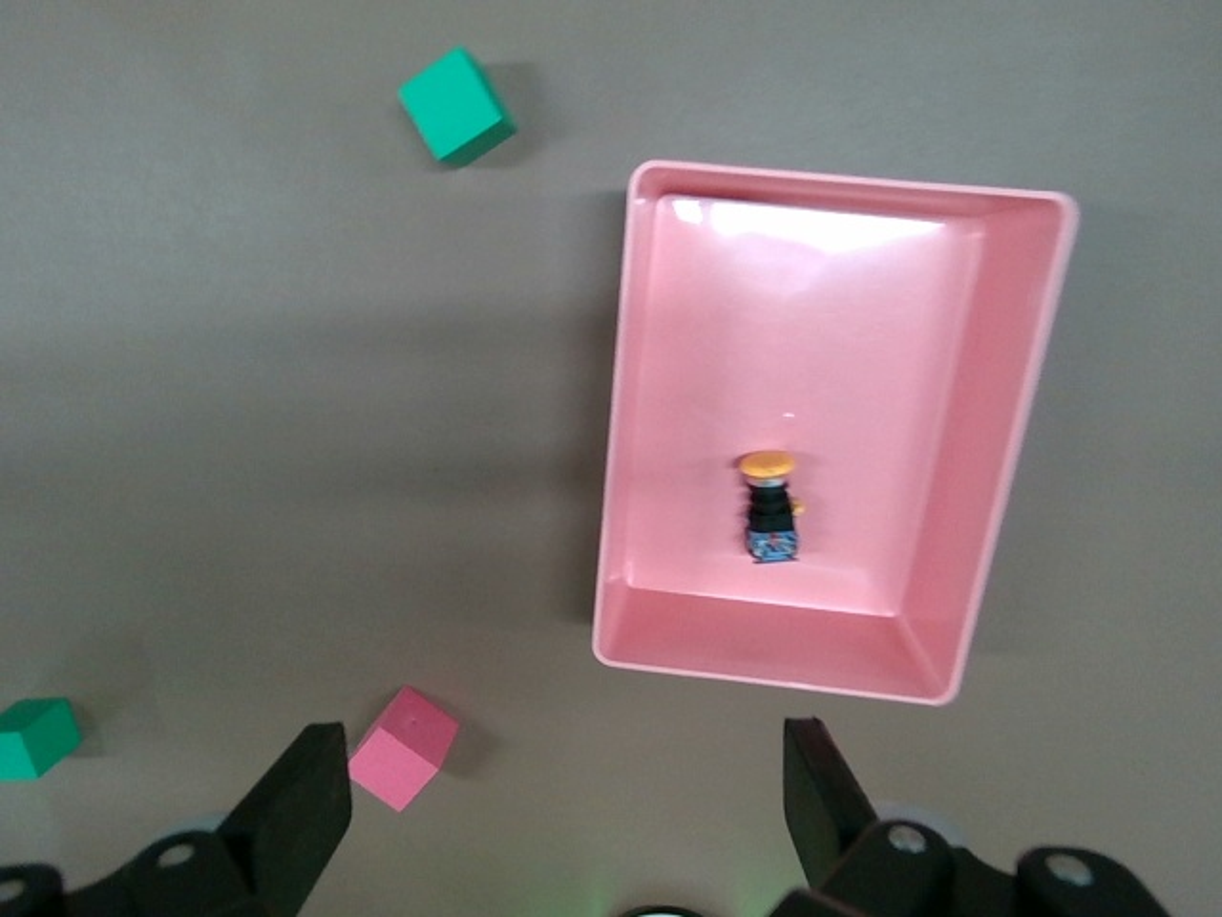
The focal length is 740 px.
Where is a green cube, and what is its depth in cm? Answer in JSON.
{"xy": [455, 109], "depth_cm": 45.6}
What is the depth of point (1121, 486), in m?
0.530
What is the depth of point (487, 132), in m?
0.469
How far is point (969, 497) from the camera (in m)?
0.479
